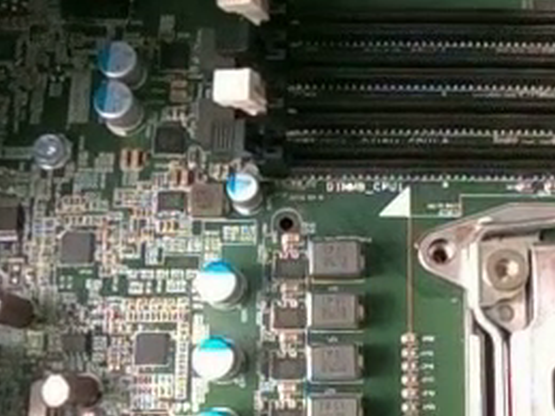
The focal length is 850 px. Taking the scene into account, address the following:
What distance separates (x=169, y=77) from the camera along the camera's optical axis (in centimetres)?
19.4

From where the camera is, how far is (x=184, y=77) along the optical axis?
19.3 cm

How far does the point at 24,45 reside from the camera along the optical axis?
199mm

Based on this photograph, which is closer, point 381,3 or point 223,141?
point 223,141

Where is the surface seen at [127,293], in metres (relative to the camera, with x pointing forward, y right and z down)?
(0.183, -0.030, 0.018)

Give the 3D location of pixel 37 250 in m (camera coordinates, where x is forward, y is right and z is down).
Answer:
(0.188, -0.049, 0.009)

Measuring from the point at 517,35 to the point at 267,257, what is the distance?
0.236ft

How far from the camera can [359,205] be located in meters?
0.180

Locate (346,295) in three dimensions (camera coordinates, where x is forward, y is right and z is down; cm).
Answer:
(16.9, 1.4, 1.7)

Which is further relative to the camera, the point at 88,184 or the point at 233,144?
the point at 88,184

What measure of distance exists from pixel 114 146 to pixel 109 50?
0.066 feet

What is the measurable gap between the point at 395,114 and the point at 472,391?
61 mm

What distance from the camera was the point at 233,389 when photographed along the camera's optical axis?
0.576 feet

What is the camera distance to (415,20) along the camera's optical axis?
0.184 m

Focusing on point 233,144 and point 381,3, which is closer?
point 233,144

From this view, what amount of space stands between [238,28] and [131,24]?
1.37 inches

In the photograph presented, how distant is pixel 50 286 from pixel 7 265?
0.010m

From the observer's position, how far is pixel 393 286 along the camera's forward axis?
0.175 meters

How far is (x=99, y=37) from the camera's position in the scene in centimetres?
19.8

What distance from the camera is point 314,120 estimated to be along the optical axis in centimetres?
18.2
